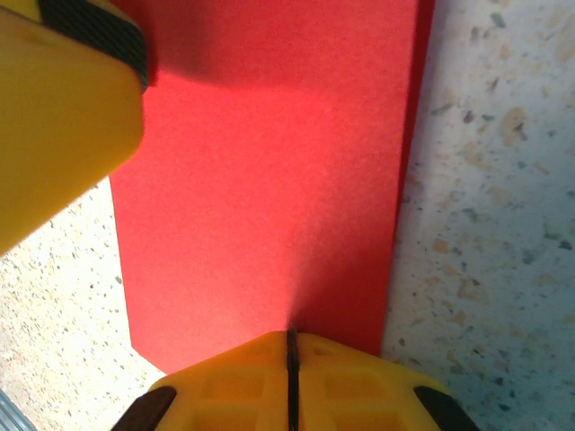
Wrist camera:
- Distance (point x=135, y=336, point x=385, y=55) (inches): 5.1
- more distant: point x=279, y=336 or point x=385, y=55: point x=279, y=336
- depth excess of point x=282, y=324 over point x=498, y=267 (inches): 1.2
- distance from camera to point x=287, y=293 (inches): 3.4
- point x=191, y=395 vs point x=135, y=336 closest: point x=191, y=395
